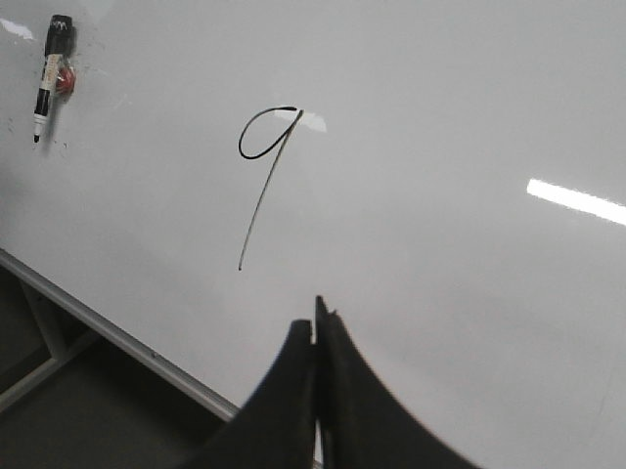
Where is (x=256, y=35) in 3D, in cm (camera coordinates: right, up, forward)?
(-4.8, 16.8, 43.3)

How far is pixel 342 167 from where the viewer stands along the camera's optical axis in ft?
1.300

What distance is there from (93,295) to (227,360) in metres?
0.189

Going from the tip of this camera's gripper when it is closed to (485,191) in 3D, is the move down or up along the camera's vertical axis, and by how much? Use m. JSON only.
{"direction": "up", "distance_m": 0.054}

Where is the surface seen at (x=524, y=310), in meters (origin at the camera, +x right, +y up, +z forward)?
(0.147, -0.059, 0.331)

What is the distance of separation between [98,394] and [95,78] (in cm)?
94.0

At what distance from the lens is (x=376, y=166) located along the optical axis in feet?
1.253

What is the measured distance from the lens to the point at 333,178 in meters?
0.401

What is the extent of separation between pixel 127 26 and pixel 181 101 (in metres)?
0.108

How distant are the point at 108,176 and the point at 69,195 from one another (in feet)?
0.214

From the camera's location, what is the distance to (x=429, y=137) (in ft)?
1.185

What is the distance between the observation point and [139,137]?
0.500 m

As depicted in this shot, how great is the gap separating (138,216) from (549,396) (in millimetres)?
402

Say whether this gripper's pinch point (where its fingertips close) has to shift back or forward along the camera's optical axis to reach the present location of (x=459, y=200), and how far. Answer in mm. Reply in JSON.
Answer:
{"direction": "forward", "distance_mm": 235}

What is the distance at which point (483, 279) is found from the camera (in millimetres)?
344

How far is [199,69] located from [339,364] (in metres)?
0.428

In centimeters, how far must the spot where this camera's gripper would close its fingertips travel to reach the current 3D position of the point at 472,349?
26.4

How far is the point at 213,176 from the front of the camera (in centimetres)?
45.9

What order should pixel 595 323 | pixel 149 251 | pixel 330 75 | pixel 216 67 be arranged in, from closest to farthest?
pixel 595 323 < pixel 330 75 < pixel 216 67 < pixel 149 251

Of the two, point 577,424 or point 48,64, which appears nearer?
point 577,424

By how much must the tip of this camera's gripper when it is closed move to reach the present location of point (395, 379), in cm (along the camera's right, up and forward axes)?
(6.3, -8.9, 25.8)

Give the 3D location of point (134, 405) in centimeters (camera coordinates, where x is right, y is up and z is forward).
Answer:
(-42.8, -44.6, 118.4)

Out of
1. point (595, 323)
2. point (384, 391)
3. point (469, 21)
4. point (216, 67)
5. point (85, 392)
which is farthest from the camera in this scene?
point (85, 392)

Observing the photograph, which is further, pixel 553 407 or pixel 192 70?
pixel 192 70

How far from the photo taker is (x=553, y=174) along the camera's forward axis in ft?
1.062

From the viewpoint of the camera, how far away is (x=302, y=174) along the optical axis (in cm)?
41.4

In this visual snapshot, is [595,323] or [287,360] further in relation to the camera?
[595,323]
